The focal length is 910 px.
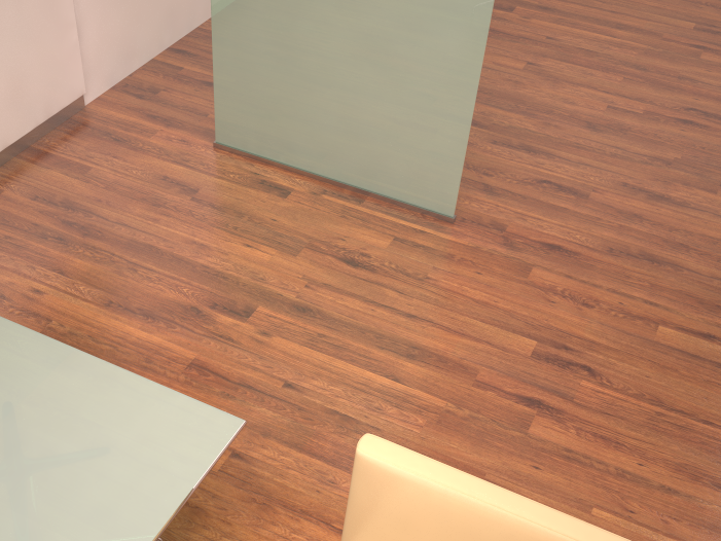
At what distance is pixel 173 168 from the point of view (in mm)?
4579

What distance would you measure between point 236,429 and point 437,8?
2.10 metres

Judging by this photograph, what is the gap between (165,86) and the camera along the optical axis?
17.1ft

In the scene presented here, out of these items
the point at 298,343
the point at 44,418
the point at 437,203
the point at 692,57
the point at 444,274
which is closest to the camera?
the point at 44,418

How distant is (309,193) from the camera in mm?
4490

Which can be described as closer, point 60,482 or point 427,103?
point 60,482

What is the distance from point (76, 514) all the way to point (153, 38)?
3.75 metres

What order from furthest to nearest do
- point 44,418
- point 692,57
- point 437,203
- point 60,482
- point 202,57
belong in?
point 692,57
point 202,57
point 437,203
point 44,418
point 60,482

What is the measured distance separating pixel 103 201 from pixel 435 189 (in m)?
1.57

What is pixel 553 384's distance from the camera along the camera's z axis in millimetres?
3597

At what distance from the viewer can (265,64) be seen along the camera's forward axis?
4350 millimetres

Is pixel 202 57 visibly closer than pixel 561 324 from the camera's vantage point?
No

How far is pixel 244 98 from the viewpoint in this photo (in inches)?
178

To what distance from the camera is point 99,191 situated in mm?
4375

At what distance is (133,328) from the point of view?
12.0 ft

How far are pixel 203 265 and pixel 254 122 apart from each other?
0.92m

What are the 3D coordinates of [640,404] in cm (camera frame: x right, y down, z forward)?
(107, 52, 355)

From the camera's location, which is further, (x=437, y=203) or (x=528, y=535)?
(x=437, y=203)

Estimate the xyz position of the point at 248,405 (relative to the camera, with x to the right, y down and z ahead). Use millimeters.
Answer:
(-422, 508, 3372)

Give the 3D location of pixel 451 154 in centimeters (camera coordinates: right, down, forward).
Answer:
(40, -51, 420)

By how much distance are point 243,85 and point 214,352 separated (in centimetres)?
151

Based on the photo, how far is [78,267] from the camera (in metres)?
3.92

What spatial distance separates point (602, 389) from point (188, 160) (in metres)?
2.33
